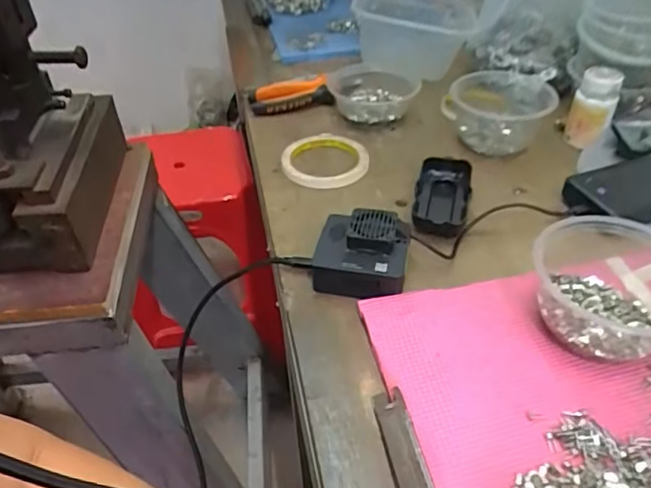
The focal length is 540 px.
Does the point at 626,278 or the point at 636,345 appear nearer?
the point at 636,345

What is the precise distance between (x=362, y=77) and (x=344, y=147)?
0.159 m

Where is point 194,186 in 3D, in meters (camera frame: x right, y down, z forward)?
(-0.256, -0.112, 1.050)

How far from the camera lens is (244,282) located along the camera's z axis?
1094mm

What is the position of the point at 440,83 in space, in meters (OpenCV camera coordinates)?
(0.160, -0.224, 0.750)

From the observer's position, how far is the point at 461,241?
1.647 feet

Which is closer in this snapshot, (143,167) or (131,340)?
(131,340)

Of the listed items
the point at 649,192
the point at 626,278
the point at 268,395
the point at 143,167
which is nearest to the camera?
the point at 626,278

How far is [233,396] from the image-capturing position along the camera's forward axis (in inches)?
44.83

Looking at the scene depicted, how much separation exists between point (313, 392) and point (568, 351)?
191 mm

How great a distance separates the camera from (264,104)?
2.229 feet

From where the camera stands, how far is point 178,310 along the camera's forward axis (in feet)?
2.975

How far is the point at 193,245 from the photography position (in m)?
0.835

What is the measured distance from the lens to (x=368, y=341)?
42.0 centimetres

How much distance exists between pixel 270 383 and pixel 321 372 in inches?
33.60

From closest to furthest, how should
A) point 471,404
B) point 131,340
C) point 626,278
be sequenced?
point 471,404 → point 626,278 → point 131,340

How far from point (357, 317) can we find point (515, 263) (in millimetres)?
161

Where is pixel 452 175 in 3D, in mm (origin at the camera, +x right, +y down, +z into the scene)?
(134, -73, 570)

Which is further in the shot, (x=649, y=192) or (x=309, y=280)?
(x=649, y=192)

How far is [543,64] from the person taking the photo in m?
0.679

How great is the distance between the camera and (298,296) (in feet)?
1.529

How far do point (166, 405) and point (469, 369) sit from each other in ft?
1.258

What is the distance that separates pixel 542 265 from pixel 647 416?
0.406ft
